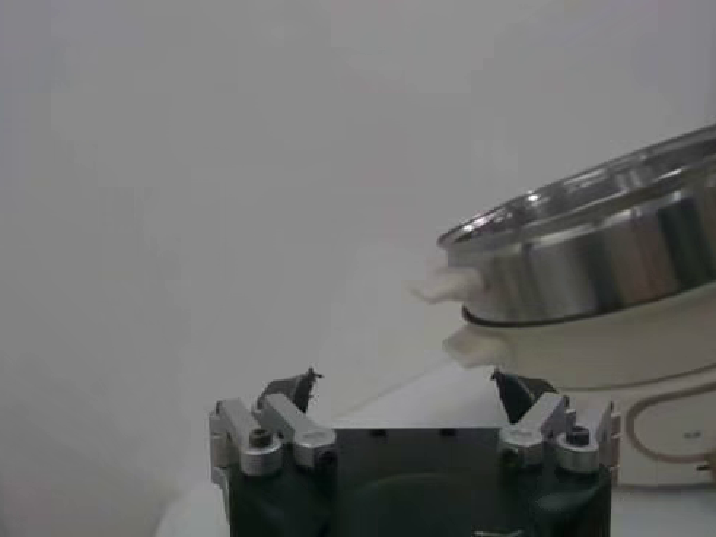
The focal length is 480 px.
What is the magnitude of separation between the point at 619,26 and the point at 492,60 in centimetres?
27.3

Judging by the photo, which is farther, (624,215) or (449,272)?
(449,272)

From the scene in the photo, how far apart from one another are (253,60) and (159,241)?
0.899 ft

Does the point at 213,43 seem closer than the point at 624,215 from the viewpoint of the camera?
No

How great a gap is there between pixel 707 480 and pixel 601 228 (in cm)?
17.6

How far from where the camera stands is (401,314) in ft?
2.360

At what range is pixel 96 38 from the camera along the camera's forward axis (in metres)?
0.616

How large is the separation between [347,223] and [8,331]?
0.451 m

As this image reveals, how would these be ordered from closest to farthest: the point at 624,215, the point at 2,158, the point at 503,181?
1. the point at 624,215
2. the point at 2,158
3. the point at 503,181

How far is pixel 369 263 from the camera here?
2.321ft

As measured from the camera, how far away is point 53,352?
2.028ft

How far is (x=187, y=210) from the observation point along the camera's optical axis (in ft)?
2.125

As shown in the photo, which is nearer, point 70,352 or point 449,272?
point 449,272

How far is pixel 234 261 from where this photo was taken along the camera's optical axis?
2.176 feet

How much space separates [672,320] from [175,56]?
0.637 meters

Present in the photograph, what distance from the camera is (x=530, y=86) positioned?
77.5cm

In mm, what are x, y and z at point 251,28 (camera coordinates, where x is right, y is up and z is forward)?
(-144, 324, 661)

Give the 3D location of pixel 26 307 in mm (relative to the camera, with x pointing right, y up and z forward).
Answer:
(-411, -48, 610)

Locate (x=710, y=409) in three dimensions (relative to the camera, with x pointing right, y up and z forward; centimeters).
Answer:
(22.0, -8.8, 28.6)

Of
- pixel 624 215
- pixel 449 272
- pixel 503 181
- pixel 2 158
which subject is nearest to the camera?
pixel 624 215

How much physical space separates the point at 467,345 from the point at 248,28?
1.728ft

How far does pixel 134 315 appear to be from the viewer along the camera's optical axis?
637mm

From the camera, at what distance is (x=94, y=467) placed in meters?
0.633
